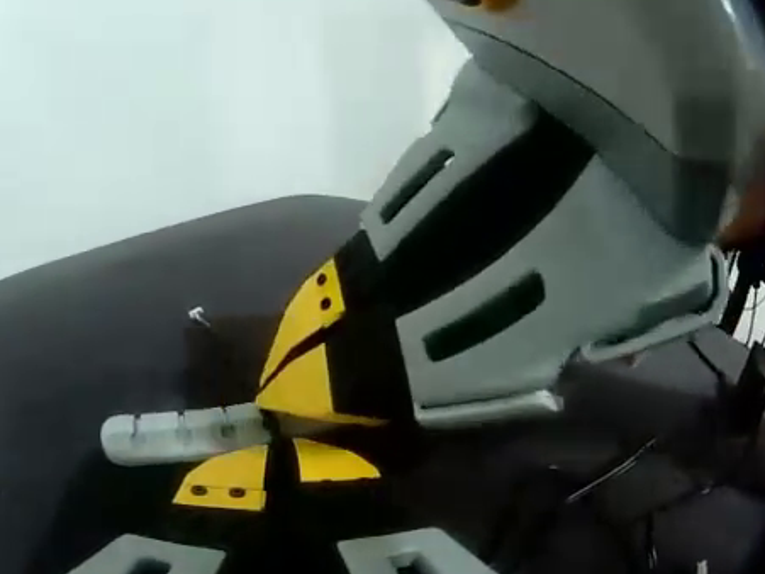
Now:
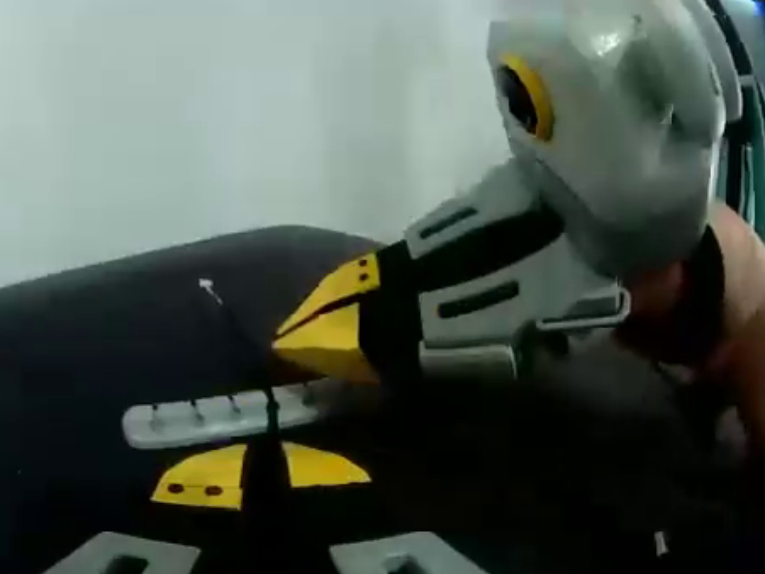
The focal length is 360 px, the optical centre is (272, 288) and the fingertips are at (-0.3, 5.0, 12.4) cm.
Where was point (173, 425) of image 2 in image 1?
[158, 439]
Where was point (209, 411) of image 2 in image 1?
[197, 425]
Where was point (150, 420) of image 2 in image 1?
[131, 433]
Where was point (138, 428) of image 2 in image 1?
[120, 443]
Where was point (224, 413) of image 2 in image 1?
[214, 427]
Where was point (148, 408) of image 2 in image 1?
[129, 419]
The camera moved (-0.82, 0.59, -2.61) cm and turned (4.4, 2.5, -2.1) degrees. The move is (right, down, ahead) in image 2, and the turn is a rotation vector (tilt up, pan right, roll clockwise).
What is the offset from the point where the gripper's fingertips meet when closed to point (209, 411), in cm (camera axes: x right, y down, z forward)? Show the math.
In image 1: (197, 425)
Lens distortion: small
With the camera's turn undone = (197, 425) rotated by (-4.4, -2.5, 2.1) degrees = (172, 456)
Shift in y = 456 - 411 = 45 px
Pixels from centre = 456 - 288 = 168 px
Depth = (focal length * move down - pixels from centre * move ahead) / shift = (360 * 0.59 - 168 * (-2.61)) / 45 = (212.4 - (-438.48)) / 45 = 650.88 / 45 = 14.5 cm
Right of the camera ~ -2.7 cm
Down from the camera ~ 5.2 cm
From the fingertips = (right, down, depth) - fingertips = (-2.7, 5.2, 14.5) - (-0.3, 5.0, 12.4) = (-2.4, 0.2, 2.1) cm
If I closed now, would that point be between the fingertips? no
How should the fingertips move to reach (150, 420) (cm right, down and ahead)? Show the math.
In image 1: (131, 433)
Lens distortion: too large to triangulate
Depth ~ 13.7 cm
Right of the camera ~ -5.1 cm
Down from the camera ~ 5.5 cm
From the fingertips = (right, down, depth) - fingertips = (-5.1, 5.5, 13.7) - (-0.3, 5.0, 12.4) = (-4.8, 0.5, 1.3) cm
If I closed now, would that point be between the fingertips? maybe
